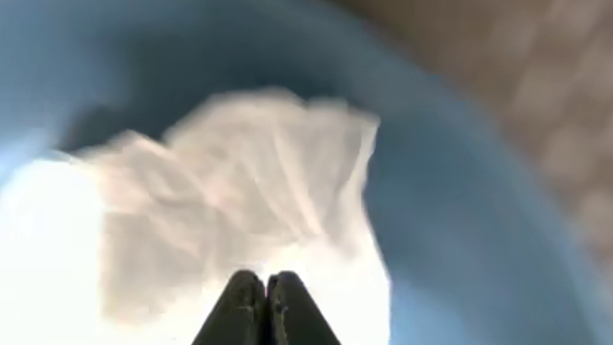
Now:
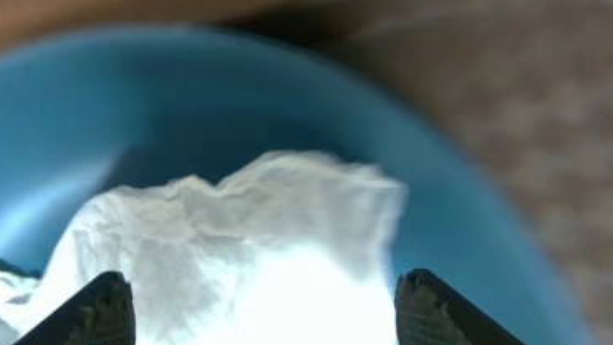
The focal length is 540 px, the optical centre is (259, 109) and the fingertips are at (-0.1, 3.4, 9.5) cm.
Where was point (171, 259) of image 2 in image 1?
[126, 230]
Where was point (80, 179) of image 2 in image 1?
[28, 145]
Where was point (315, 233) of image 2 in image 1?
[283, 184]
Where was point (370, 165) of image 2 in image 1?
[340, 100]
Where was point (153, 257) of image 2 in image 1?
[107, 230]
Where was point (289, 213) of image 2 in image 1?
[252, 165]
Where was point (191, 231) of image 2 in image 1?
[145, 197]
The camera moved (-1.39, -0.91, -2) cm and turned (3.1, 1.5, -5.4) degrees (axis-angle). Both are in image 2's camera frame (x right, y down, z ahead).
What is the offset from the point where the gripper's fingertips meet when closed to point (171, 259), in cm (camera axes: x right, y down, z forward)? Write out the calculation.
Same point in image 1: (126, 230)
Lens distortion: small
With the camera's turn undone = (126, 230) rotated by (-3.1, -1.5, 5.4) degrees = (97, 248)
Shift in x = 97 - 171 = -74 px
Pixels from centre = 97 - 259 = -162 px
Depth = (focal length * move right - pixels from centre * move ahead) / shift = (540 * (-1.39) - (-162) * (-2)) / (-74) = (-750.6 - 324) / (-74) = -1074.6 / (-74) = 14.5 cm
Right of the camera = (x - centre x) * depth / focal length = (171 - 259) * 14.5 / 540 = -2.4 cm
Down from the camera = (y - centre y) * depth / focal length = (259 - 109) * 14.5 / 540 = 4.0 cm
From the fingertips = (right, down, depth) - fingertips = (-2.4, 4.0, 14.5) - (-0.1, 3.4, 9.5) = (-2.3, 0.6, 5.0) cm
Between the fingers? no
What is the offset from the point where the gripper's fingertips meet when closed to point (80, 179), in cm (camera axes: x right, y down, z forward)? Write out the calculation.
Same point in image 1: (28, 145)
Lens distortion: small
With the camera's turn undone = (28, 145) rotated by (-3.1, -1.5, 5.4) degrees = (6, 152)
Shift in x = 6 - 80 = -74 px
Pixels from centre = 6 - 259 = -253 px
Depth = (focal length * move right - pixels from centre * move ahead) / shift = (540 * (-1.39) - (-253) * (-2)) / (-74) = (-750.6 - 506) / (-74) = -1256.6 / (-74) = 17.0 cm
Right of the camera = (x - centre x) * depth / focal length = (80 - 259) * 17.0 / 540 = -5.6 cm
Down from the camera = (y - centre y) * depth / focal length = (179 - 109) * 17.0 / 540 = 2.2 cm
From the fingertips = (right, down, depth) - fingertips = (-5.6, 2.2, 17.0) - (-0.1, 3.4, 9.5) = (-5.5, -1.2, 7.5) cm
Between the fingers? no
